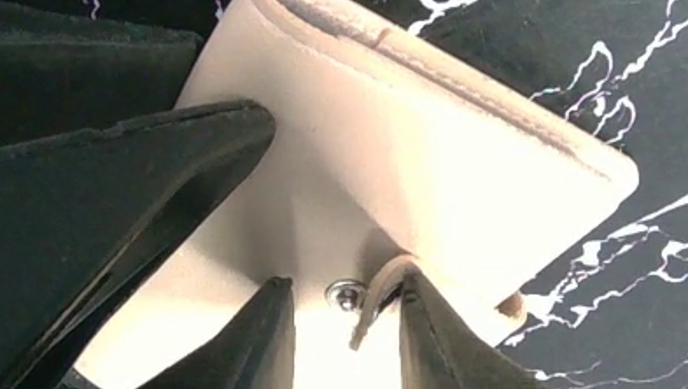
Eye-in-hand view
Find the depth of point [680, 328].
18.0 cm
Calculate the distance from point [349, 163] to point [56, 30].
5.2 cm
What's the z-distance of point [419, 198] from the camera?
13.8 cm
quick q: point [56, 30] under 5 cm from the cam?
no
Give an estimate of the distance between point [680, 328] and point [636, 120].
6.9 cm
